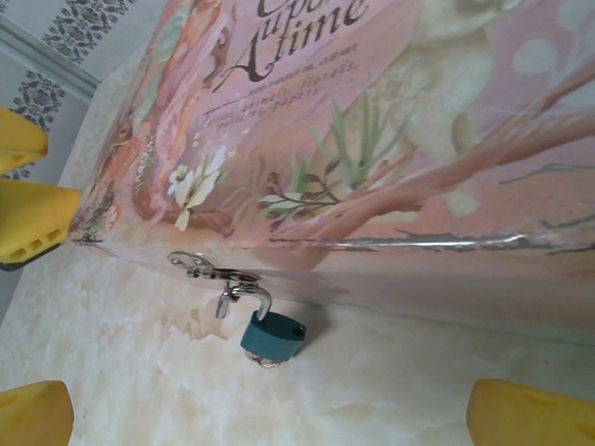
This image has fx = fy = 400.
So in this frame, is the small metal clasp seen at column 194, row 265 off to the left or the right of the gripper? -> left
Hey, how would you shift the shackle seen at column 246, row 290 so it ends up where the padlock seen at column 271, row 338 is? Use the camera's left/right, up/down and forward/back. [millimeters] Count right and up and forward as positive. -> [+10, -21, +10]
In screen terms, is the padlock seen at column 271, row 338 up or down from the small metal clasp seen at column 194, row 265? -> down
